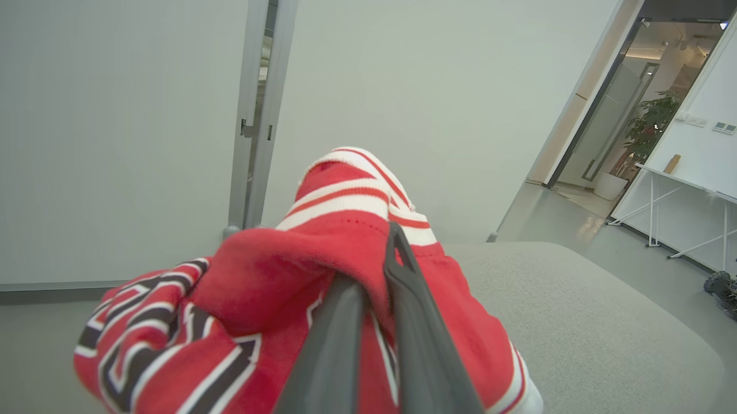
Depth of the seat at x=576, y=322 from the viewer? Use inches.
20.0 inches.
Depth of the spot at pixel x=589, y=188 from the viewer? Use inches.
161.0 inches.
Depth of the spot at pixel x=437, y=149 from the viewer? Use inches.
33.3 inches.
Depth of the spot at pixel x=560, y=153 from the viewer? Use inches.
142.8 inches.
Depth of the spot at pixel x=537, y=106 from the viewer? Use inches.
36.3 inches.
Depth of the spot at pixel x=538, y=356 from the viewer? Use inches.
15.7 inches.
